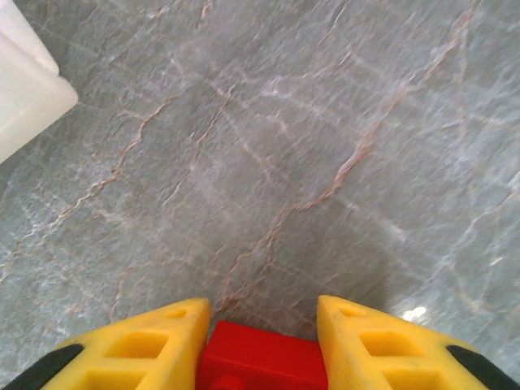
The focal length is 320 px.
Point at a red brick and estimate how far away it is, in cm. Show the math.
Location: (260, 361)
Edge pixels: (202, 355), (321, 355)
Span in pixels = 321 - 202 = 119 px
Physical span ~ 3.2 cm
Distance from the camera = focal length * physical span / span in pixels = 320 * 3.2 / 119 = 8.6 cm
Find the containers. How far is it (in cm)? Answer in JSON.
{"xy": [24, 89], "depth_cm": 6.7}
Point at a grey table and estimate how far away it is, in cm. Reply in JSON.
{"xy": [268, 162], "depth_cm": 9.5}
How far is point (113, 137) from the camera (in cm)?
10.1
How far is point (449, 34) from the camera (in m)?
0.087
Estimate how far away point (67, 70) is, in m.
0.102
